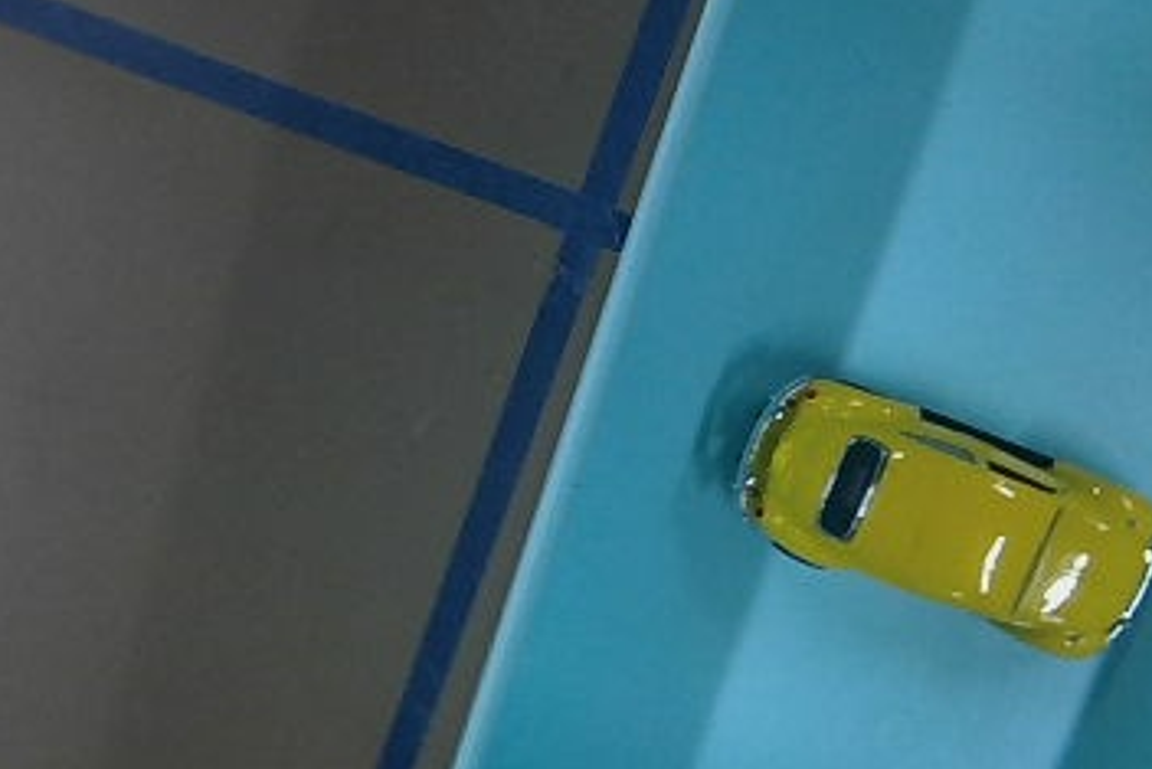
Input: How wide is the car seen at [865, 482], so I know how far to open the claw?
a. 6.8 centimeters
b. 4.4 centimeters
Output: b
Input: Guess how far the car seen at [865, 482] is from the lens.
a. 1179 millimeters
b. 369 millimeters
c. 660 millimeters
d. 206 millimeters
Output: b
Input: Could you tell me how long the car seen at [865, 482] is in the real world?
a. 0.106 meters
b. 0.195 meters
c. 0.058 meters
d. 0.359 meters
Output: a
